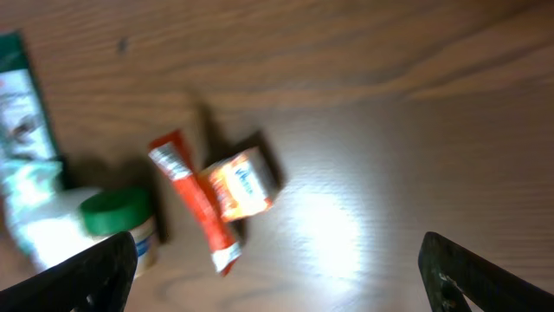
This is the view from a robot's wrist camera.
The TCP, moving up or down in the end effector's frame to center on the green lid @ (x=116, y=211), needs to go 9.1 centimeters down.
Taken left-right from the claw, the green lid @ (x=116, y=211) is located 15.4 centimeters to the left.
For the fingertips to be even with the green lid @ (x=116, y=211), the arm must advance 15.1 centimeters.
